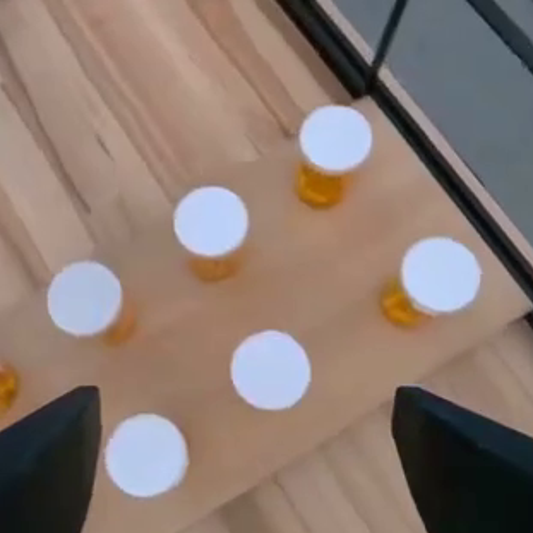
Q1. To pick up the white cap @ (271, 369), how wide is it across? Tell me briefly.
A1. Roughly 4.4 centimeters.

